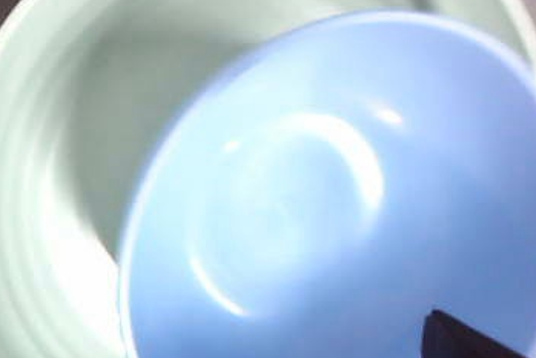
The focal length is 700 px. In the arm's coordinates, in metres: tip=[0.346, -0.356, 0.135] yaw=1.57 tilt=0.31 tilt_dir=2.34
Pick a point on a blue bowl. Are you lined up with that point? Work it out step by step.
Blue bowl: pixel (373, 172)
Spot straight below the gripper: (125, 256)
Offset right in the image ≈ 0.094 m
Offset up in the image ≈ 0.010 m
Image right, in the arm's axes = (cos(yaw), sin(yaw)) = (cos(1.57), sin(1.57)) = (0.001, 1.000)
Image up, in the arm's axes = (-sin(yaw), cos(yaw)) = (-1.000, 0.001)
Move = offset right · image right + offset up · image up = 0.094 · (0.001, 1.000) + 0.010 · (-1.000, 0.001) = (-0.010, 0.094) m
Target = tip + move = (0.346, -0.356) + (-0.010, 0.094) = (0.336, -0.262) m
Length of the move = √((-0.010)² + 0.094²) = 0.095 m
Lined up (within 0.02 m)? 0.095 ≥ 0.02, so no
